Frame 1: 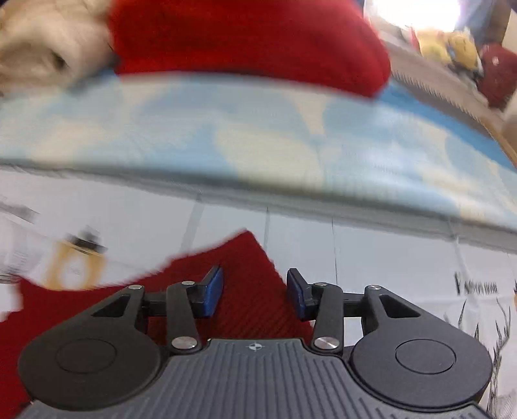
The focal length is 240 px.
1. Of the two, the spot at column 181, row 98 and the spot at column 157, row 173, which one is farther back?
spot at column 181, row 98
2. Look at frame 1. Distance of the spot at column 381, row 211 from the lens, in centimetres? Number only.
25.5
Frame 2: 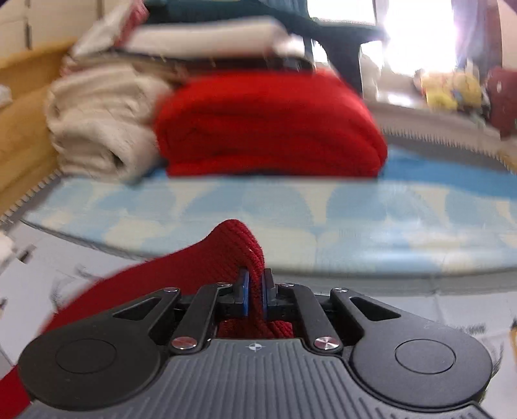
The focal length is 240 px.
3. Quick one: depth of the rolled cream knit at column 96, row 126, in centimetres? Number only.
57.1
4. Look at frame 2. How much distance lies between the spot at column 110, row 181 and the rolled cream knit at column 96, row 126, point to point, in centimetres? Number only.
18.7
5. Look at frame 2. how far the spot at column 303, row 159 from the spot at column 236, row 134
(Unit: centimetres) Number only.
16.7
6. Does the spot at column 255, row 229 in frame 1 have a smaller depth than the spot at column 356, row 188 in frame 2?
Yes
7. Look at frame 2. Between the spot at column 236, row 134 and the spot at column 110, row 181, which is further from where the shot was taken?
spot at column 110, row 181
